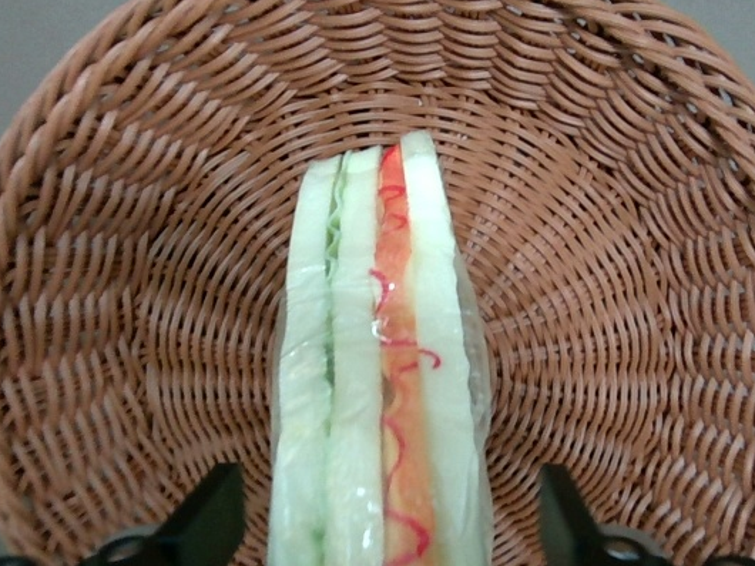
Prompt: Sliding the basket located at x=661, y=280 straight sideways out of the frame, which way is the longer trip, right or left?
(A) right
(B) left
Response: (B)

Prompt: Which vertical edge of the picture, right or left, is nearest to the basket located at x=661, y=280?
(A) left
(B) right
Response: (B)

